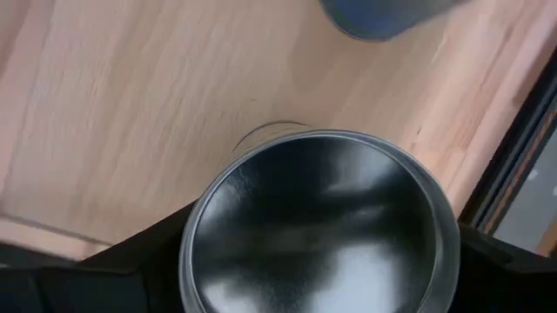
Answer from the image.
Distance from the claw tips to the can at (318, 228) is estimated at 3 cm.
